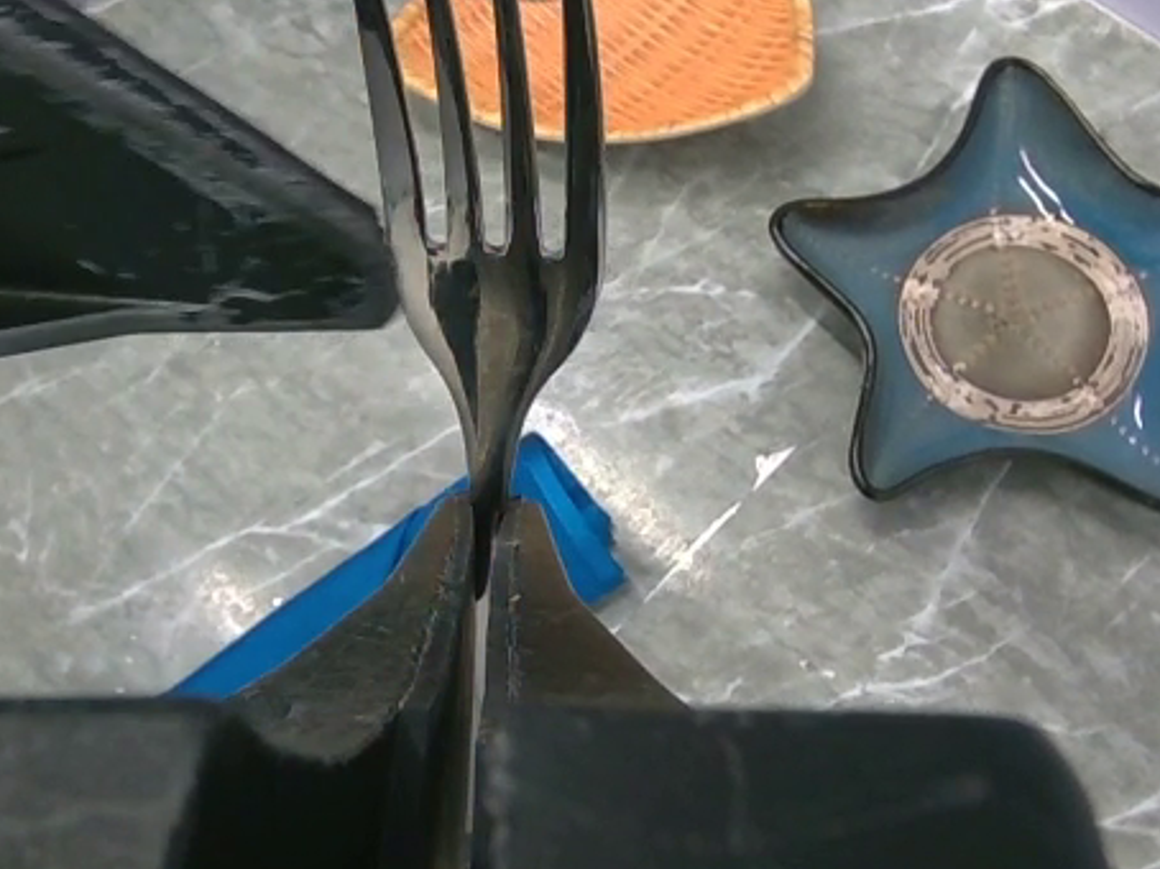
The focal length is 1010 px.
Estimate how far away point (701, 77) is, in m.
0.507
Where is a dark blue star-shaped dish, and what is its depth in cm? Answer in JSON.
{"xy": [1048, 302], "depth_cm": 45.4}
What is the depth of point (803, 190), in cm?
50.1
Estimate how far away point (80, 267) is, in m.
0.103
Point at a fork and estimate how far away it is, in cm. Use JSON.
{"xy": [496, 315], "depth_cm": 12.9}
